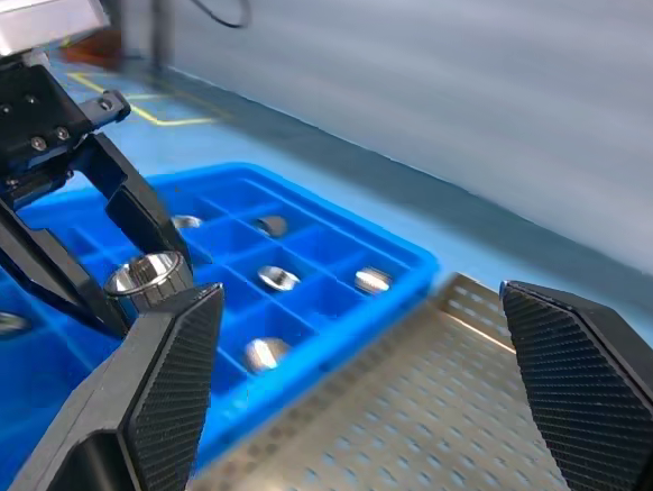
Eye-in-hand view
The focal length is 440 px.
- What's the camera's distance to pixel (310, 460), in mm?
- The depth is 244 mm.
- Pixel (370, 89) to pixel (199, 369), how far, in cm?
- About 71.8 cm, straight-line.
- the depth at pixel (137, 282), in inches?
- Roughly 7.1 in.
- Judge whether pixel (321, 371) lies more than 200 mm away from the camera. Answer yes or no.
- yes
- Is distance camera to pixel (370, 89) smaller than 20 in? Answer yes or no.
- no
